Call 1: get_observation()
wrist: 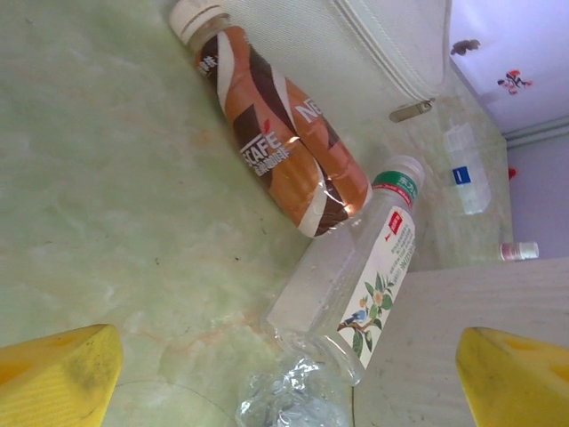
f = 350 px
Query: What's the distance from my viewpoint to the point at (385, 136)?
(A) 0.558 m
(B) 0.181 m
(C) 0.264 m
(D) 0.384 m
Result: D
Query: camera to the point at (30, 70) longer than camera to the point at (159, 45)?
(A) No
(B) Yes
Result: A
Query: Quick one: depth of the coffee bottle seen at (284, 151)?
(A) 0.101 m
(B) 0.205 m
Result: B
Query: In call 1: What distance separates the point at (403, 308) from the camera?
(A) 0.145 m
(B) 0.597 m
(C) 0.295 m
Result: C
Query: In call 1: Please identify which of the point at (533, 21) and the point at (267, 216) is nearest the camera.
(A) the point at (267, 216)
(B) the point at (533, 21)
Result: A
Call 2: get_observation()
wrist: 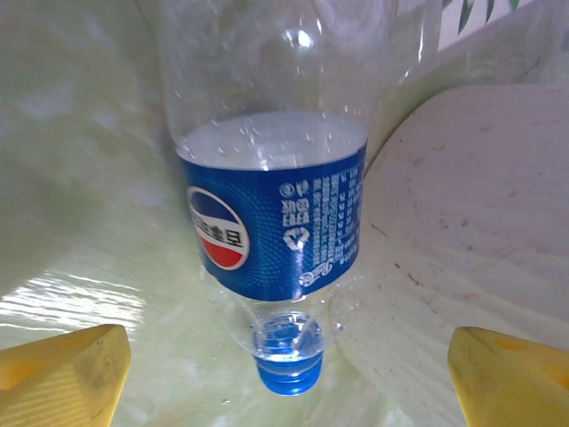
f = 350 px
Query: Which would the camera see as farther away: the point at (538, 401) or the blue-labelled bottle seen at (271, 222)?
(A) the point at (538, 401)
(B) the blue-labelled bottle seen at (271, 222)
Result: B
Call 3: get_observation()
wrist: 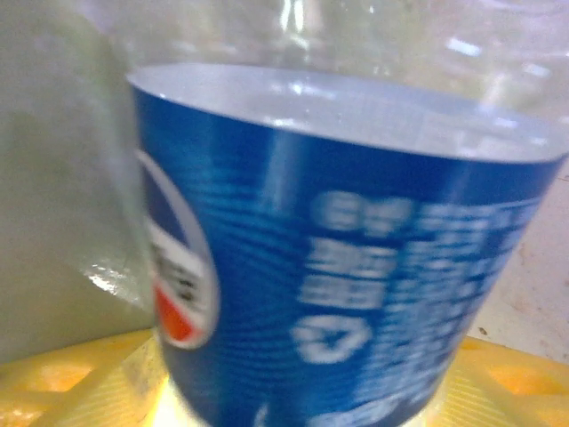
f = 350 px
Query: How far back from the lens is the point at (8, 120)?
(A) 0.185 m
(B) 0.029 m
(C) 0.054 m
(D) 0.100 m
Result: C
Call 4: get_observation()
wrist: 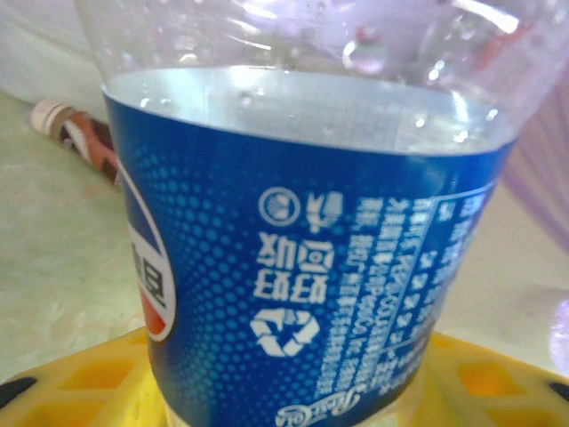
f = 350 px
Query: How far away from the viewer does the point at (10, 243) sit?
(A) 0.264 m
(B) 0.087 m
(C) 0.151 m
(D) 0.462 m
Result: A
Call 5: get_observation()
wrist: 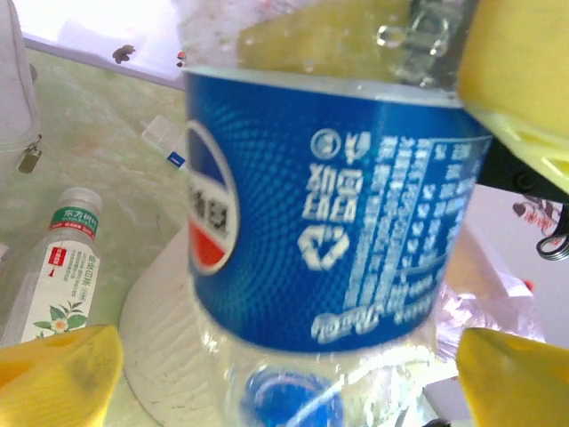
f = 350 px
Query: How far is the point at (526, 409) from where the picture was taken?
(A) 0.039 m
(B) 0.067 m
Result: B
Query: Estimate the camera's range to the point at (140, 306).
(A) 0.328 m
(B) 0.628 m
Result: A
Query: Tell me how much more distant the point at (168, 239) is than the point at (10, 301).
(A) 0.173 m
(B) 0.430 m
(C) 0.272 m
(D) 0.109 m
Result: A
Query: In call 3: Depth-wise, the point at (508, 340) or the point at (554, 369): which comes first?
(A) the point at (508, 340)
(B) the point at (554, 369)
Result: B
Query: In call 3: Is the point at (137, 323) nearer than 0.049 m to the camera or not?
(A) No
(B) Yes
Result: A
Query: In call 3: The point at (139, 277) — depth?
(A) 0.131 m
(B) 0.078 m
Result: B
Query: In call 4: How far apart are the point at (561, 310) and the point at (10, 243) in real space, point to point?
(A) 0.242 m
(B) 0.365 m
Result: B
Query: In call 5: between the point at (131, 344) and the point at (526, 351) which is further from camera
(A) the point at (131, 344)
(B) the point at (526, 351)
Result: A
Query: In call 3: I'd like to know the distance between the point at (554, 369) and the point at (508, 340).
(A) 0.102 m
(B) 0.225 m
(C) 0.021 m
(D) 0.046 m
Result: D
